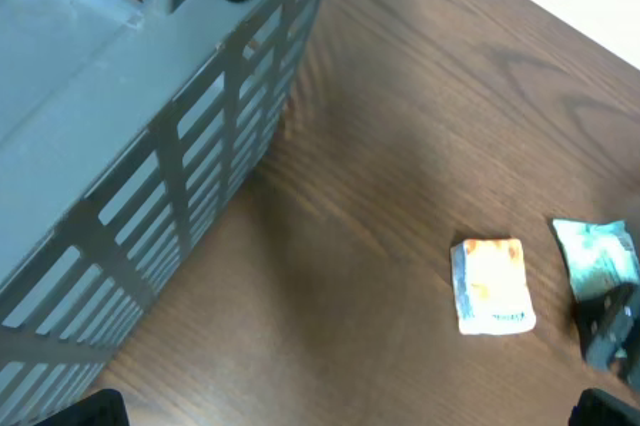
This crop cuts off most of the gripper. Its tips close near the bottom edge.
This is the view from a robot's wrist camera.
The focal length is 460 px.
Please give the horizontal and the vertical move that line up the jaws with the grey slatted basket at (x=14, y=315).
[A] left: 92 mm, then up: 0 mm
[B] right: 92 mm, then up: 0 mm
[A]

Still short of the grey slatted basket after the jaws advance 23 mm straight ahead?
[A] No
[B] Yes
[B]

